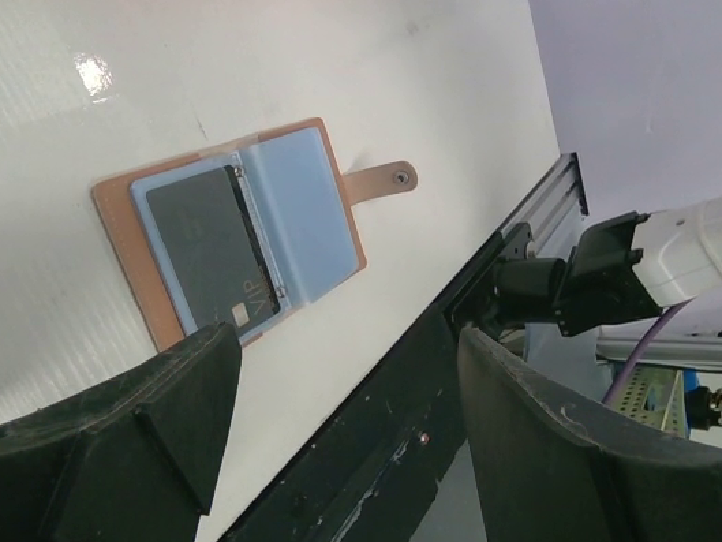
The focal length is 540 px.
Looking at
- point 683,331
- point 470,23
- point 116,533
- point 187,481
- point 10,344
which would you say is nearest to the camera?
point 116,533

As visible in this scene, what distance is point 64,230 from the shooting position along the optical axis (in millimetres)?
222

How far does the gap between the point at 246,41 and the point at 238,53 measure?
0.035ft

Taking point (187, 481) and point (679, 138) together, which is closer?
point (187, 481)

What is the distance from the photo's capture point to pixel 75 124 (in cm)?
22.7

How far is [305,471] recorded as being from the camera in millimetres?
326

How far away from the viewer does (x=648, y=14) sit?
597mm

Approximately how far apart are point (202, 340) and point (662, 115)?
0.685 metres

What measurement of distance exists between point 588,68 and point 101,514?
2.368 feet

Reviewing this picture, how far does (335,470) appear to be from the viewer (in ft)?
1.137

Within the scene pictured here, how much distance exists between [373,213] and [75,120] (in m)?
0.207

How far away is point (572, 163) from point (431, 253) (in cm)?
38.7

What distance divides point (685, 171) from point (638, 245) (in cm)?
33.1

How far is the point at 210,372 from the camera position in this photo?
12.3 centimetres

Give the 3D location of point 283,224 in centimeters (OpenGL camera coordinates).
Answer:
(-4.4, 2.6, -30.4)

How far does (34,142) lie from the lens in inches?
8.45

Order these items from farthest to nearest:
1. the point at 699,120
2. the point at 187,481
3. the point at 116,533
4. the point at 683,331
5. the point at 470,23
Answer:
1. the point at 683,331
2. the point at 699,120
3. the point at 470,23
4. the point at 187,481
5. the point at 116,533

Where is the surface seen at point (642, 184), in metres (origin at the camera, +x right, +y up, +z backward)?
(0.369, 0.113, -0.696)

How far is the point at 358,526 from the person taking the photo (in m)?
0.358

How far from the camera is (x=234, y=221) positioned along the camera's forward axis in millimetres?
279

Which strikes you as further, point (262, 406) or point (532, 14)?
point (532, 14)

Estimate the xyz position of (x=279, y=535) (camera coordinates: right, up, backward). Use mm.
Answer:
(-48, -154, -308)
